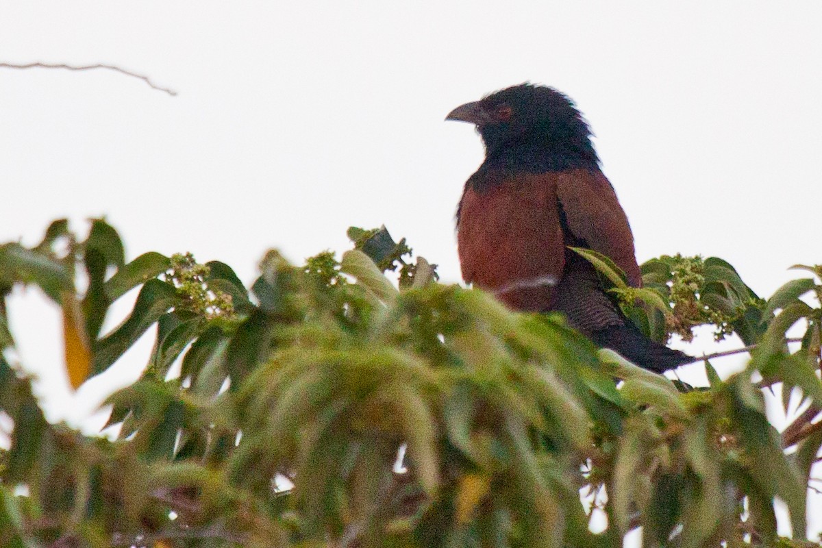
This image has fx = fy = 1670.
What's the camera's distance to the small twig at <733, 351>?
101.5 centimeters.
